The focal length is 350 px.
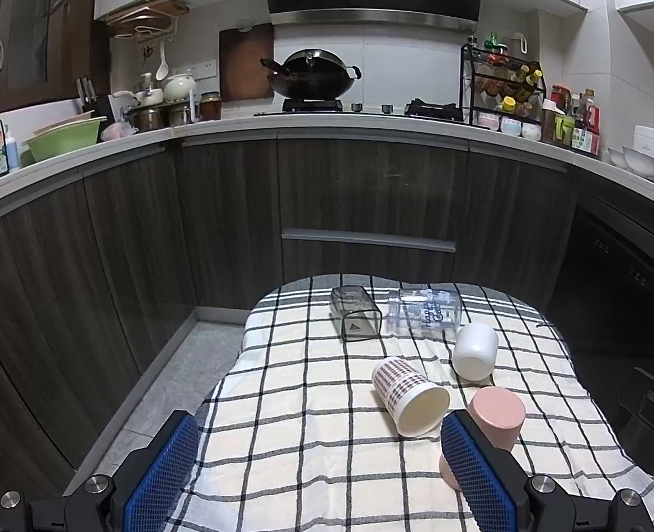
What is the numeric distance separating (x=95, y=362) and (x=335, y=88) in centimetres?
119.9

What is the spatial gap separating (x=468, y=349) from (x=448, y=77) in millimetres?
1382

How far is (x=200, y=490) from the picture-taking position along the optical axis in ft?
0.934

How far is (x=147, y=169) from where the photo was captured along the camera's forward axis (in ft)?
3.119

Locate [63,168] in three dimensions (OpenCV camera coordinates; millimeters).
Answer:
(-588, -251, 590)

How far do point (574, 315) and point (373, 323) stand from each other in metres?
0.782

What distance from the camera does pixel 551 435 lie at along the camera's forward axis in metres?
0.343

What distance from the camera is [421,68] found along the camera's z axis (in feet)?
4.397

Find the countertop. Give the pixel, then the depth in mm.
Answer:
(324, 126), 991 mm

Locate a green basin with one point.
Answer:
(64,138)

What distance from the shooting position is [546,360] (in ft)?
1.590

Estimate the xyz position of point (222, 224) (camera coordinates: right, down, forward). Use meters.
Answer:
(-0.367, -0.156, 1.182)

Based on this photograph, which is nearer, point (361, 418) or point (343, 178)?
point (361, 418)

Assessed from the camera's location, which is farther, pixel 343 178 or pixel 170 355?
pixel 170 355

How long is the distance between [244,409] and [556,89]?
1.597 meters

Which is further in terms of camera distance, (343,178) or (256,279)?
(256,279)

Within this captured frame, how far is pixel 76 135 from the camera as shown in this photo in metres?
0.881

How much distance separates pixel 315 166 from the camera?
3.450ft

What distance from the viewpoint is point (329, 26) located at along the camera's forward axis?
1.308m
